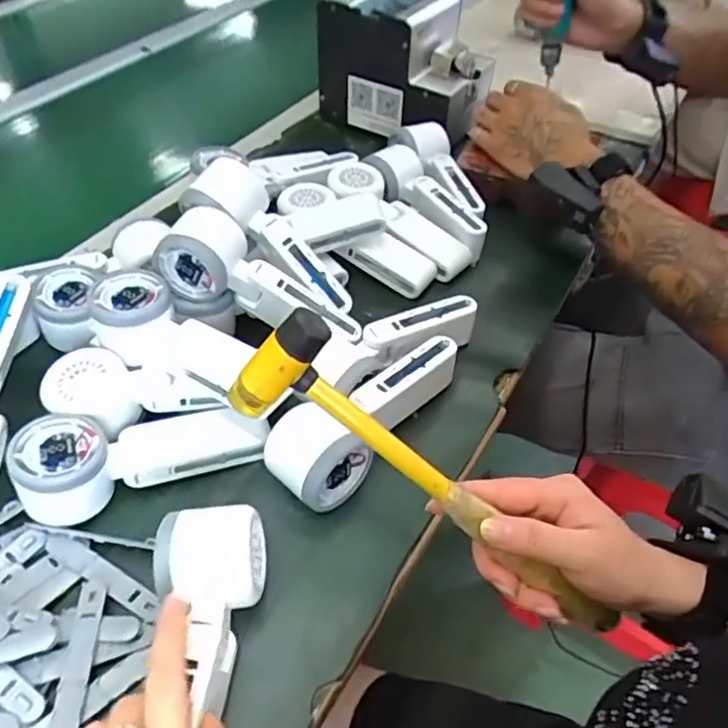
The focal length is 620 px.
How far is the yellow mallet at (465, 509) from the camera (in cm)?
33.7
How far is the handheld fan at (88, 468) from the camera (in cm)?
41.9
